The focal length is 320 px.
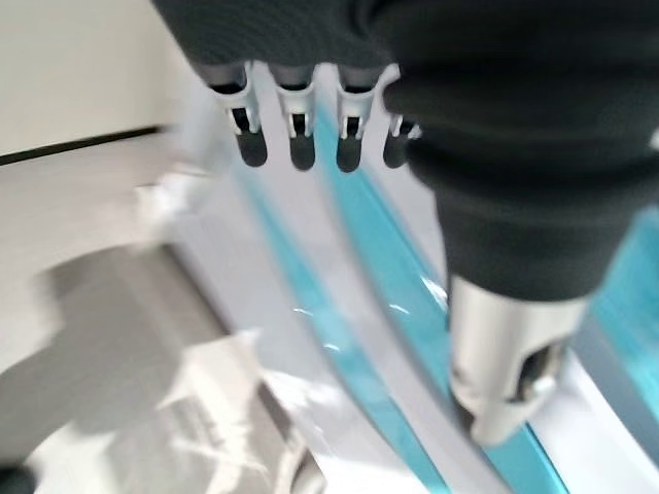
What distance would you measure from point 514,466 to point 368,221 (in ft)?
0.70

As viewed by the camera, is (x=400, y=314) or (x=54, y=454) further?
(x=54, y=454)

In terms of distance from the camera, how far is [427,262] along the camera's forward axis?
20.1 centimetres

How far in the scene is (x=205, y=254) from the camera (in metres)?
0.39

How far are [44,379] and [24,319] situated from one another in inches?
3.57

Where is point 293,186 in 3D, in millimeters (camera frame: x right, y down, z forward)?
(-24, -66, 244)

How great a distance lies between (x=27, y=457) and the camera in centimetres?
42.3

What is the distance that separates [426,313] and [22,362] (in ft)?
1.81

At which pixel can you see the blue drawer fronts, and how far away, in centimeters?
[397,270], 21.8 centimeters

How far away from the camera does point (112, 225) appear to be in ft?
1.81

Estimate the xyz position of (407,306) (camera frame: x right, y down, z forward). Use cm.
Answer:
(5.9, 2.5, 22.9)

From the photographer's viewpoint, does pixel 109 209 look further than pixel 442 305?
Yes

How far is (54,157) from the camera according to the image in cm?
53.0

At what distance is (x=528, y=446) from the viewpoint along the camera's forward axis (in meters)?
0.22

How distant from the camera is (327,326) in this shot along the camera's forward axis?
30.4 centimetres

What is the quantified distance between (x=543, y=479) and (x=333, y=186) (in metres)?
0.26

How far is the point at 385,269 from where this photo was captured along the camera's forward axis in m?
0.23

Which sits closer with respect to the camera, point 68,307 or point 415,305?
point 415,305
